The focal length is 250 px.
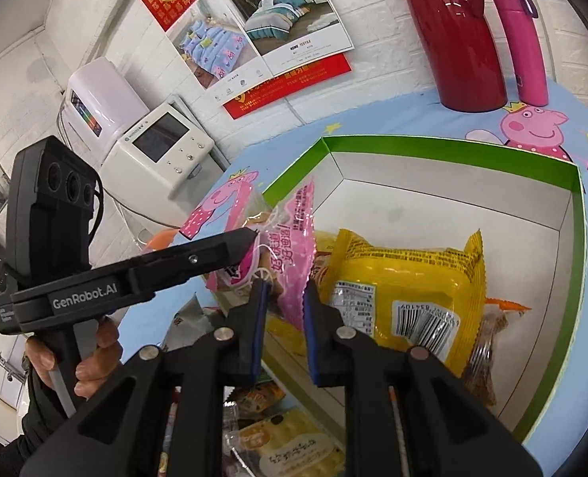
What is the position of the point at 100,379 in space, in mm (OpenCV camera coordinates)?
(-118, 91, 97)

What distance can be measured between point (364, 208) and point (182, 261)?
0.208 metres

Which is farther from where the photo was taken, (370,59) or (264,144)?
(264,144)

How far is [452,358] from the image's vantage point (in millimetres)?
91

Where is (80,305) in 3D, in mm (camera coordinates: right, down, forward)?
(-80, 27, 63)

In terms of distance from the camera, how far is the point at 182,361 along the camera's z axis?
68mm

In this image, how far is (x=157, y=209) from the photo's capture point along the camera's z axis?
2.258 ft

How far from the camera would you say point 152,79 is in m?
0.550

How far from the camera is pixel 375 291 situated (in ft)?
0.403

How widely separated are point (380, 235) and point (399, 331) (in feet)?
0.421

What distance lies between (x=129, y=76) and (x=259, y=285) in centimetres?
90.9

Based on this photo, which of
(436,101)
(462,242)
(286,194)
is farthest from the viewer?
(436,101)

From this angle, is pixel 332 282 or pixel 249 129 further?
pixel 249 129

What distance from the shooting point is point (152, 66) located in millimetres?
509

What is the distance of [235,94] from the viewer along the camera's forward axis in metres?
0.516

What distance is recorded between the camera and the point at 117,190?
2.272 ft

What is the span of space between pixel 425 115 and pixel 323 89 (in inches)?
9.69
